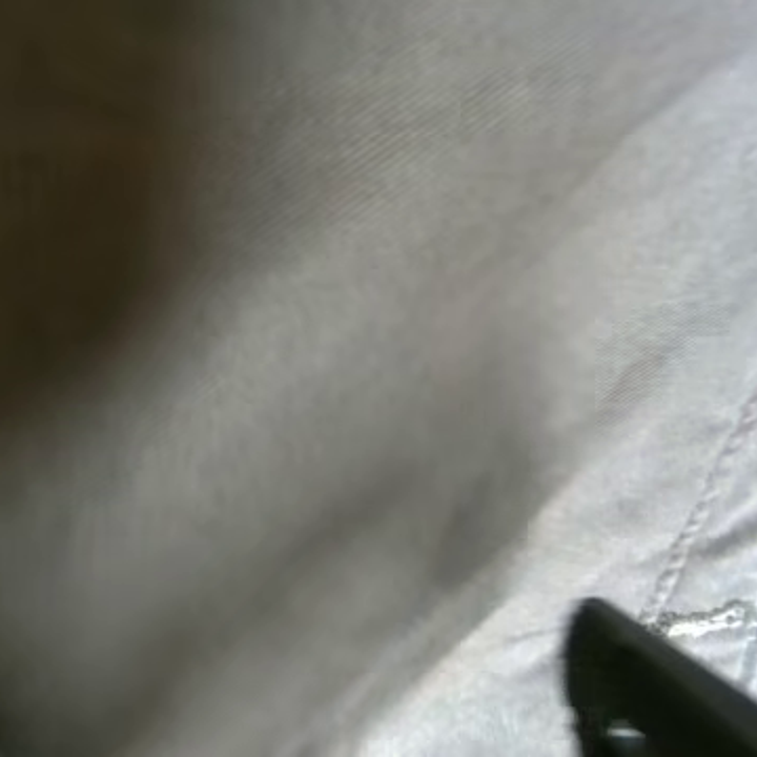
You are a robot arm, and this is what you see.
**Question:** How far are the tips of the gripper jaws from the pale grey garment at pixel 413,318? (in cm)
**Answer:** 4.5 cm

